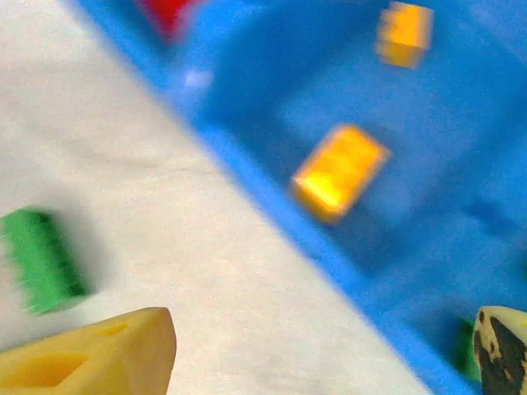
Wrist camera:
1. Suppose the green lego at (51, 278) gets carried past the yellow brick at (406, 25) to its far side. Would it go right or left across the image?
Right
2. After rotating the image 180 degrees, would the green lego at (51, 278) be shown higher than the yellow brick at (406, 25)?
Yes
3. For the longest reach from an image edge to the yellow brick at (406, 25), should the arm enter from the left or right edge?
Left
